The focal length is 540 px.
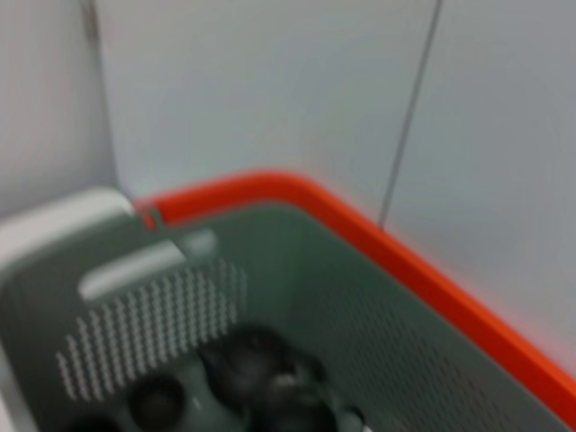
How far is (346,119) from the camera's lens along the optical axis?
41.4 cm

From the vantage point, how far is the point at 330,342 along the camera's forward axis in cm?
51.4

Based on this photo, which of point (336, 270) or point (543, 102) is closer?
point (543, 102)

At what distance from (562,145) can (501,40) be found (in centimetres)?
6.7

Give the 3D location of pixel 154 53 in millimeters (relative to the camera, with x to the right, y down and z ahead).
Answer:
(-145, -171, 570)

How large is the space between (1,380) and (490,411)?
0.318 m

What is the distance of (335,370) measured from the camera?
526mm

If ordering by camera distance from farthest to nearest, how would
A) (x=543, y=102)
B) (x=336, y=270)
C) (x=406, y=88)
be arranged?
(x=336, y=270) → (x=406, y=88) → (x=543, y=102)

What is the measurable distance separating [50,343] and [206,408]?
15.6 centimetres

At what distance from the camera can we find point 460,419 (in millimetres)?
420

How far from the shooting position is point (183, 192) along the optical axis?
0.438 m

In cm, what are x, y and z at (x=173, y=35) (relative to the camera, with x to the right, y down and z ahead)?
(-11.8, -17.9, 53.8)

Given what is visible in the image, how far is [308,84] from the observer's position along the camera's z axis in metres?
0.433

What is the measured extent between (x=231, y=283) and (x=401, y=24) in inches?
10.08

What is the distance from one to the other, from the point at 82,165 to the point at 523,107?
1.862ft

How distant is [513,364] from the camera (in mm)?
370

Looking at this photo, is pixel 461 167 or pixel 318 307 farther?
pixel 318 307

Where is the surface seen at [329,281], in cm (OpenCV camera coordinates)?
(3.2, 5.5, 47.7)

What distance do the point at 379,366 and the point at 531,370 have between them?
0.471 feet

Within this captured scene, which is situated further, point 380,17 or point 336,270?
point 336,270

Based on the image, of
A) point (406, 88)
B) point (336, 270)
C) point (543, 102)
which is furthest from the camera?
point (336, 270)

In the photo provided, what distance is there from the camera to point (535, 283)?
0.349 m

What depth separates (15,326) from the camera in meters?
0.352
